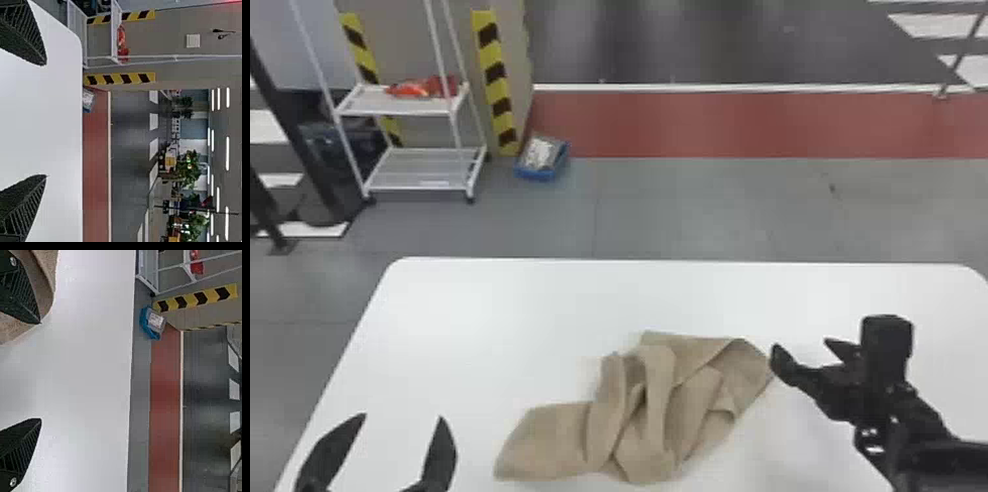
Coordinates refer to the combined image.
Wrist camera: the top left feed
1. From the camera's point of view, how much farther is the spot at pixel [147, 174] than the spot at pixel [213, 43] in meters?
4.54 metres.
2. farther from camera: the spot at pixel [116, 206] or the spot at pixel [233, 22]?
The spot at pixel [116, 206].
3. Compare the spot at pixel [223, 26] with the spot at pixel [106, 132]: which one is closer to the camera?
The spot at pixel [223, 26].
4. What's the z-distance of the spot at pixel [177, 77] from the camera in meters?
2.08 metres.
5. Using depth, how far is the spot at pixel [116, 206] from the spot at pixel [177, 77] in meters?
2.47 metres.
